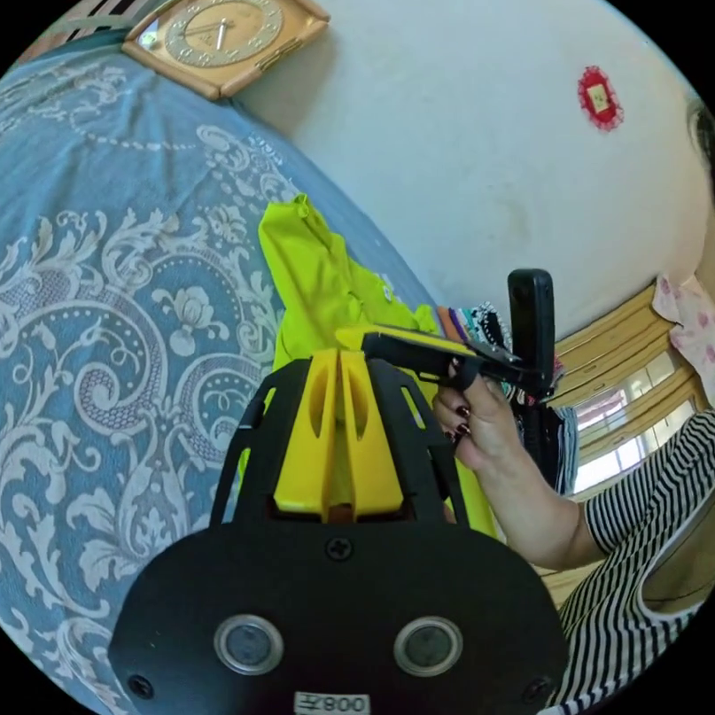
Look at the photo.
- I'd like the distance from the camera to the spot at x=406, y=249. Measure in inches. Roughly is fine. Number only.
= 46
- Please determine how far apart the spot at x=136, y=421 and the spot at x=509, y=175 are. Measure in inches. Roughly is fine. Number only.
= 56
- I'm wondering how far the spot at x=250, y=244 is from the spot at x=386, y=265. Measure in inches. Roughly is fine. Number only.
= 24
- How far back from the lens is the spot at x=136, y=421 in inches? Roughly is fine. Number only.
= 5
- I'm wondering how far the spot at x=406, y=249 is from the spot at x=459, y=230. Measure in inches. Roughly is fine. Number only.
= 11
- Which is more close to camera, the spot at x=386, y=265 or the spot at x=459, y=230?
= spot at x=386, y=265
